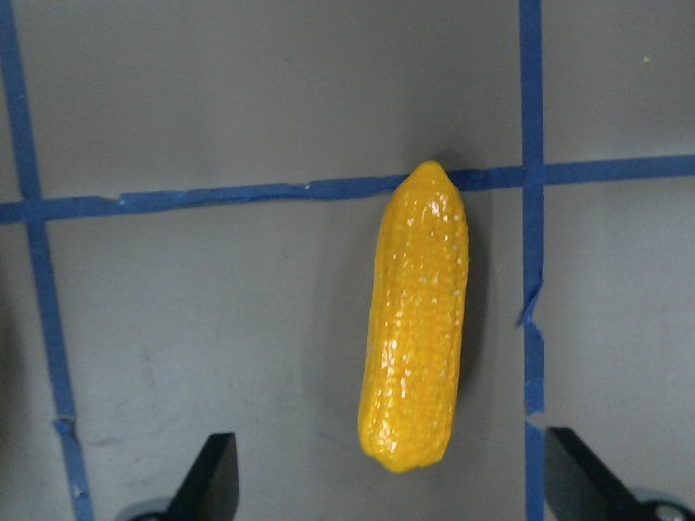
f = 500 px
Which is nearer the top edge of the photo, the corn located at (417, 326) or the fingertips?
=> the corn located at (417, 326)
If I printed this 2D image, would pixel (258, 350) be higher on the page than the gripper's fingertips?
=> yes
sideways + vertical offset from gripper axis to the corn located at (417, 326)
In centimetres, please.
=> right 1.5, then up 2.8
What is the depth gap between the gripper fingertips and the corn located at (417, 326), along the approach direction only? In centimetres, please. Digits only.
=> 4.7
